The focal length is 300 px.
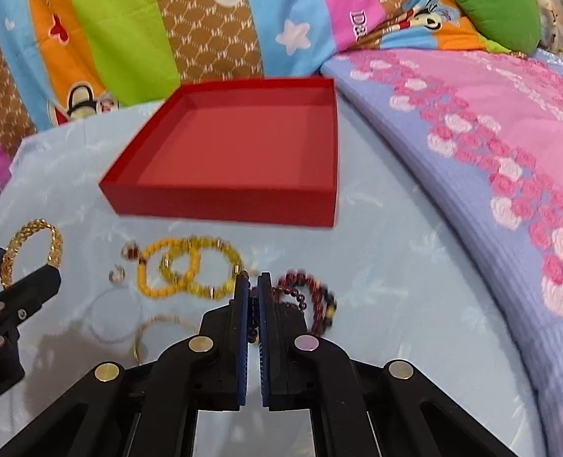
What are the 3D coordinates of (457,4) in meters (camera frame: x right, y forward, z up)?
(0.461, 0.501, 0.542)

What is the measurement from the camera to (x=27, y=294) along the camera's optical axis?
0.11 meters

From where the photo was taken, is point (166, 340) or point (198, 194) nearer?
point (166, 340)

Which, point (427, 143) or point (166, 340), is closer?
point (166, 340)

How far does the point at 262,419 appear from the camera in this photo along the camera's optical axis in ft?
0.57

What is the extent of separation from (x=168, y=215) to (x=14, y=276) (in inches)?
8.93

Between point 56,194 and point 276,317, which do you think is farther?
point 56,194

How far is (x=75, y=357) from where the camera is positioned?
20.3 centimetres

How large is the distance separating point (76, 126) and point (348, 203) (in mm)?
499

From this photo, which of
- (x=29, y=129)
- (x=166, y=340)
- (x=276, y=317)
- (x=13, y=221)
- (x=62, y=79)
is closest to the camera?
(x=276, y=317)

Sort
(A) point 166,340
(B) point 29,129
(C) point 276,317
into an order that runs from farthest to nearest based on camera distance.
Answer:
1. (B) point 29,129
2. (A) point 166,340
3. (C) point 276,317

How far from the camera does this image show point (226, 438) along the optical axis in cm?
16.6

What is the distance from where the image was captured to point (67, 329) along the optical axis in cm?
22.1

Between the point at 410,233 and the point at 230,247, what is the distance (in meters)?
0.17

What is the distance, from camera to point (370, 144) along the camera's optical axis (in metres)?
0.36

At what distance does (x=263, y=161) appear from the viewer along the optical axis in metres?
0.35

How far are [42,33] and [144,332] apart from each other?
563mm

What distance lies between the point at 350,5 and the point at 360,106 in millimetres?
232

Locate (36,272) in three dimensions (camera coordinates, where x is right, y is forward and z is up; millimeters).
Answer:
(-128, 120, -26)

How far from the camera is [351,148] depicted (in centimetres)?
35.5

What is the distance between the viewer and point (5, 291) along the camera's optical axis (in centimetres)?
9.8

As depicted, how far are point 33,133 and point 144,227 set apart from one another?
0.49 meters

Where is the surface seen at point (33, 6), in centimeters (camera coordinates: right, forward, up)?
(-44.5, 29.1, 40.4)
